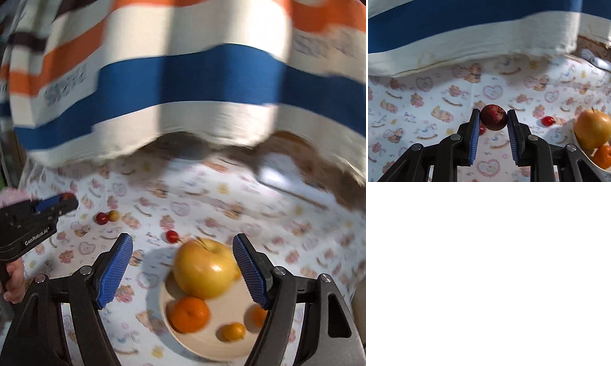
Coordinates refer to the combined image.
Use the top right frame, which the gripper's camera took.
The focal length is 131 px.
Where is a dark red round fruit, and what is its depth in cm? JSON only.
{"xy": [493, 117], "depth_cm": 11.1}
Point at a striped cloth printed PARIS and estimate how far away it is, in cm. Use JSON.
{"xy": [471, 1], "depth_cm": 13.7}
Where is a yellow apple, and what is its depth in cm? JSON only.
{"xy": [594, 129], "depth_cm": 16.3}
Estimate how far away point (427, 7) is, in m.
0.136
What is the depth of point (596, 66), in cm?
24.9
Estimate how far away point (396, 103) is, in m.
0.223
